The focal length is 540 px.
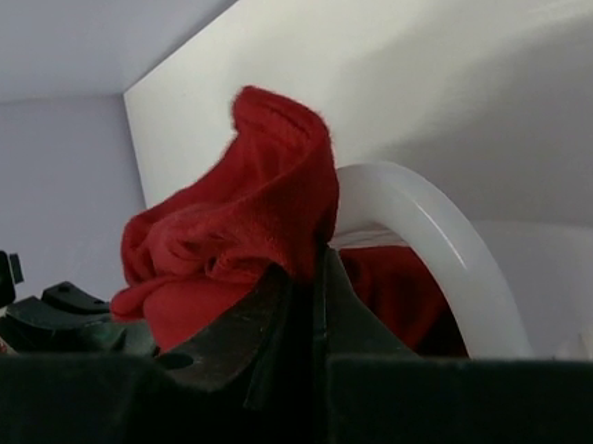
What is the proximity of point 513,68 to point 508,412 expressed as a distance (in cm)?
18.0

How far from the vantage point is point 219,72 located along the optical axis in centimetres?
44.3

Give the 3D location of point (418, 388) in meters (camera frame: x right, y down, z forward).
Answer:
(0.007, 0.010, 0.033)

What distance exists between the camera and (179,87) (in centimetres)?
55.8

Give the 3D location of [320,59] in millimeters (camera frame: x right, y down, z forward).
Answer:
(14, -91, 300)

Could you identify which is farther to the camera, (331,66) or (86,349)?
(86,349)

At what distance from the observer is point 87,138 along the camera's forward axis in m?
0.88

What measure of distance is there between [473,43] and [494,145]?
4.0 cm

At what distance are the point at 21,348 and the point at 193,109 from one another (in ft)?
0.86

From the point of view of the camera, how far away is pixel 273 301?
103mm

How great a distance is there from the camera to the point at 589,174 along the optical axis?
0.17 metres

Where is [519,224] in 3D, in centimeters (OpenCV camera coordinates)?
(8.3, 0.1, 19.8)

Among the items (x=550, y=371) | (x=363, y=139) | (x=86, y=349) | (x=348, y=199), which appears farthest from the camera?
(x=86, y=349)

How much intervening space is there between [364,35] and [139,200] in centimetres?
72.2

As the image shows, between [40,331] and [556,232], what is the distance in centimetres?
32.4

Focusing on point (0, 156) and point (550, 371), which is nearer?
point (550, 371)

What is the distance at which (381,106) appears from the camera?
0.26m

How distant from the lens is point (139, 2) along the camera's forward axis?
15.13 inches

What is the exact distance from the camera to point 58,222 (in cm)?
86.5

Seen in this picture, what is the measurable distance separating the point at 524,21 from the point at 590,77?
0.03 metres

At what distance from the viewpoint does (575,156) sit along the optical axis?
17.2 centimetres

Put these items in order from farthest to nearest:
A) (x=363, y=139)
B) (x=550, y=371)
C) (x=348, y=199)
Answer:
1. (x=363, y=139)
2. (x=348, y=199)
3. (x=550, y=371)

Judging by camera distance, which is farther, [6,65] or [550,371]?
[6,65]
